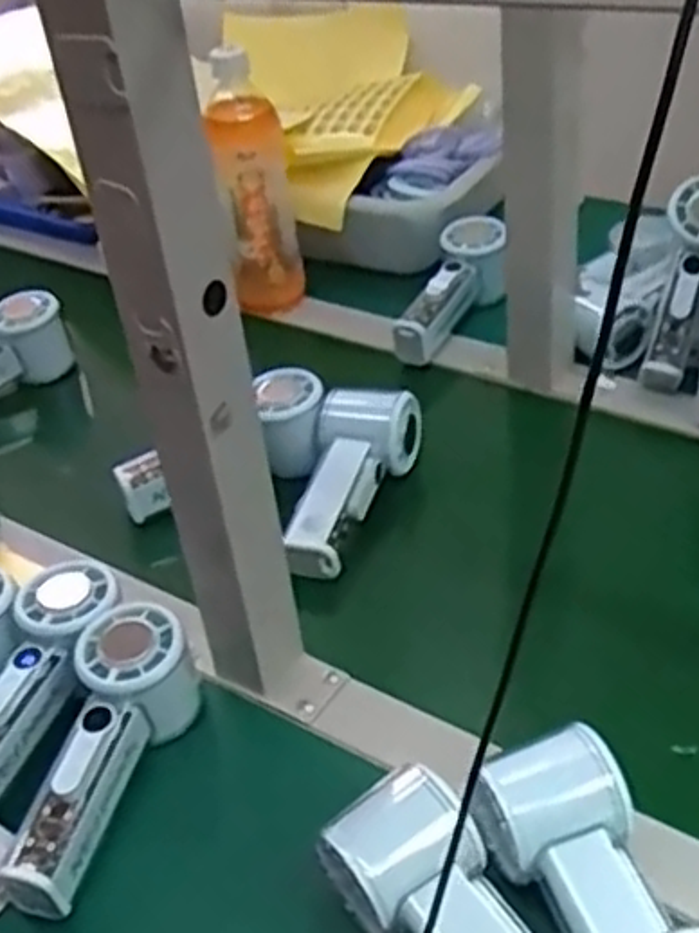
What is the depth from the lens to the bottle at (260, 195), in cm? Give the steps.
Opposite edges: (227, 46), (279, 312)
True span parallel to the image plane ≈ 22.2 cm
Apparent span = √((279 - 227)² + (312 - 46)²) = 271 px
Focal length ≈ 1060 px
Distance = focal length × true span / apparent span = 1060 × 22.2 / 271 = 86.8 cm
